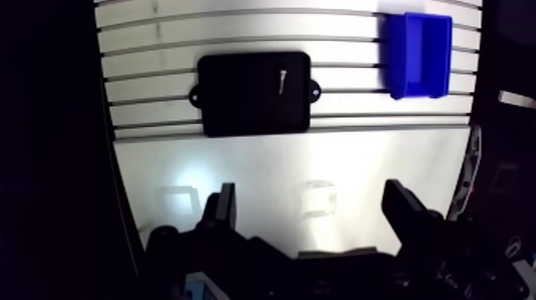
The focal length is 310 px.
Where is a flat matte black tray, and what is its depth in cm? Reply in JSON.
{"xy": [238, 104], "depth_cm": 55.4}
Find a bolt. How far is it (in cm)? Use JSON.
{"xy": [281, 78], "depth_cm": 53.4}
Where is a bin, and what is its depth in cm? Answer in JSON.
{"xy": [419, 53], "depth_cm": 52.8}
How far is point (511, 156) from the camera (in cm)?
179.5
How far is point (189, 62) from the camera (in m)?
0.529
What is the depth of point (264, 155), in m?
0.606
